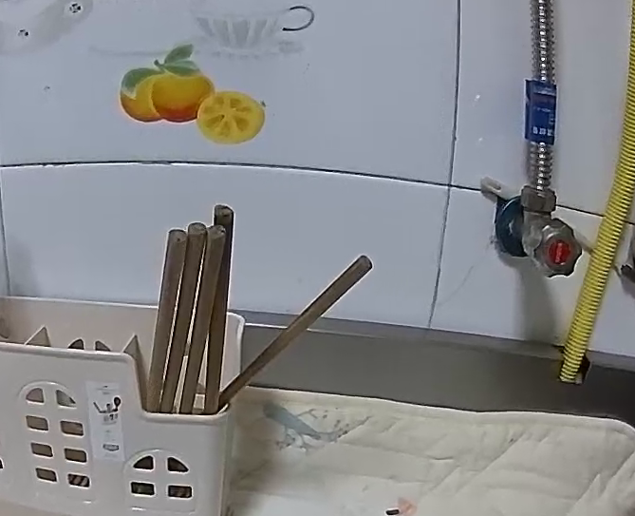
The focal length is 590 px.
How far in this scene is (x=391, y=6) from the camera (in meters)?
0.38

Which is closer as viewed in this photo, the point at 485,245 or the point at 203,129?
the point at 203,129

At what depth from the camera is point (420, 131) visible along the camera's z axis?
40.2 centimetres

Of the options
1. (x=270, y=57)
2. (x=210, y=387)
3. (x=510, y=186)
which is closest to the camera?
(x=210, y=387)

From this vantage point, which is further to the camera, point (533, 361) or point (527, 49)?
point (533, 361)

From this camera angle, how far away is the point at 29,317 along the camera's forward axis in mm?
340

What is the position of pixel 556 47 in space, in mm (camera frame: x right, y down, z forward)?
(181, -159, 385)

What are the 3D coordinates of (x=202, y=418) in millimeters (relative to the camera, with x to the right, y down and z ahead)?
(-60, 84, 295)

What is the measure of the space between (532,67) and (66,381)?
37.2 cm

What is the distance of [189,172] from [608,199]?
1.031 ft

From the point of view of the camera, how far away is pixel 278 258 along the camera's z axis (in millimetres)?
423

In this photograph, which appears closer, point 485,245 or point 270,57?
point 270,57

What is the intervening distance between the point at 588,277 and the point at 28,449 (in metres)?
0.41

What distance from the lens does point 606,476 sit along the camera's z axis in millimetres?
420

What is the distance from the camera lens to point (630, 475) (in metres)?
0.42

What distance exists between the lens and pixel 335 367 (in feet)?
1.37

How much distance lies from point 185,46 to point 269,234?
0.476 ft

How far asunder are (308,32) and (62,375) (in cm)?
27.2

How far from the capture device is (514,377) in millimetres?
425

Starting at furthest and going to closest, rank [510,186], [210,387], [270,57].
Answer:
1. [510,186]
2. [270,57]
3. [210,387]

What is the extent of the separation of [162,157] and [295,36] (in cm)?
12.7

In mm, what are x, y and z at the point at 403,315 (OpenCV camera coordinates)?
(65, 41, 437)

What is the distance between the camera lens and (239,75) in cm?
38.7
